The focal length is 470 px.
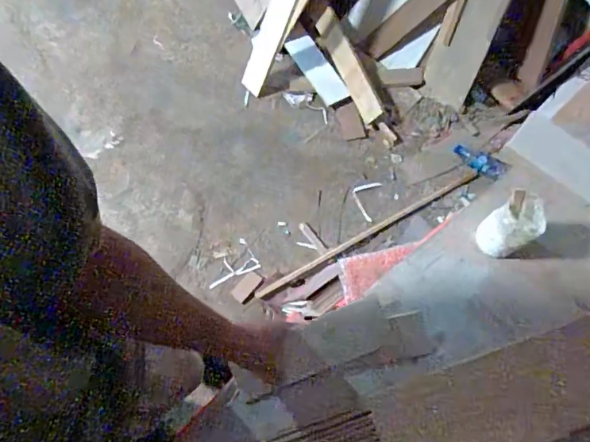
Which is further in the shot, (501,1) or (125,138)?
(125,138)

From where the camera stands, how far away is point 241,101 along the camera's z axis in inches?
68.19

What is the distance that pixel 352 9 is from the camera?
176.8cm

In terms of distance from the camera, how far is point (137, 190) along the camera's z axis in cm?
158.4

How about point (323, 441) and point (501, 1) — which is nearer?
point (323, 441)

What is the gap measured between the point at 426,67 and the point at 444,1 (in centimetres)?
23.4

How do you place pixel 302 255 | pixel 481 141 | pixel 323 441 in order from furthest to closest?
pixel 481 141 → pixel 302 255 → pixel 323 441

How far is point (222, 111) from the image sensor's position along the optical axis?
5.673 feet

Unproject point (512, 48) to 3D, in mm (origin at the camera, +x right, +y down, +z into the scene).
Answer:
(719, -574, 1605)

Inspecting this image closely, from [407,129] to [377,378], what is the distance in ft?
4.022

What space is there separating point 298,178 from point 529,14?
0.881 meters

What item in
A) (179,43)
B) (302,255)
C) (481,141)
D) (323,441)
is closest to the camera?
(323,441)

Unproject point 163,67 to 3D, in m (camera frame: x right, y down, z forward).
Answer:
(-0.523, -0.608, 1.861)

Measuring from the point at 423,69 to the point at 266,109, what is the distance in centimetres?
59.5

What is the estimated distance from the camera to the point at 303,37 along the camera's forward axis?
5.831ft

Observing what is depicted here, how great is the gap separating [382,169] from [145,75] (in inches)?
38.92

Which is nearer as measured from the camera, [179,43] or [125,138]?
[125,138]

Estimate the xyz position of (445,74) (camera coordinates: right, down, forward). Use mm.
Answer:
(544, -529, 1742)

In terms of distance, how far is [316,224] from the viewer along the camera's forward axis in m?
1.561

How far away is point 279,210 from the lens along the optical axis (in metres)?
1.572

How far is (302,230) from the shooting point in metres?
1.539

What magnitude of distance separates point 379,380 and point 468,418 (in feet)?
0.419

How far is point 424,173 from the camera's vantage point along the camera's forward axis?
1654mm
